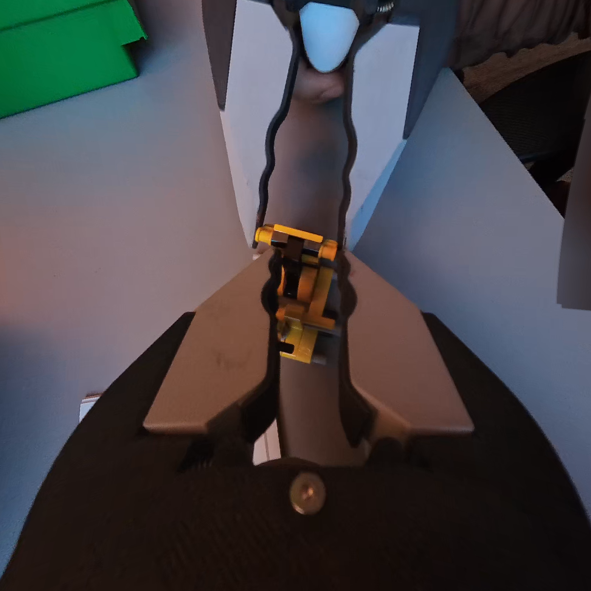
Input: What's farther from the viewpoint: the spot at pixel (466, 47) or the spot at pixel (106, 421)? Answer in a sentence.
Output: Comparing the spot at pixel (106, 421) and the spot at pixel (466, 47), the more distant object is the spot at pixel (466, 47).
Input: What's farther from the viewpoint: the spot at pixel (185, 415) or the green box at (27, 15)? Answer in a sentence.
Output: Comparing the green box at (27, 15) and the spot at pixel (185, 415), the more distant object is the green box at (27, 15).
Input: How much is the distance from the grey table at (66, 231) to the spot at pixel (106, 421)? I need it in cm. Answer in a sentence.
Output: The vector from the grey table at (66, 231) to the spot at pixel (106, 421) has a length of 18.1 cm.
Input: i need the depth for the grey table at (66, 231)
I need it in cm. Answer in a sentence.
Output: The distance between the lens and the grey table at (66, 231) is 20.0 cm.
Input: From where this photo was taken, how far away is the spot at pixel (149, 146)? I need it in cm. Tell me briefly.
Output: The depth of the spot at pixel (149, 146) is 21.2 cm.
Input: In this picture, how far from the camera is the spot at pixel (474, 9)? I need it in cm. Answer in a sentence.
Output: The spot at pixel (474, 9) lies at roughly 19.8 cm from the camera.
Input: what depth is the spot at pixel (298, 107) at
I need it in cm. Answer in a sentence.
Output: The estimated depth of the spot at pixel (298, 107) from the camera is 21.4 cm.
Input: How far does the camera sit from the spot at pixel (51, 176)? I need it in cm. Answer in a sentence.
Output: The photo places the spot at pixel (51, 176) at a depth of 21.0 cm.
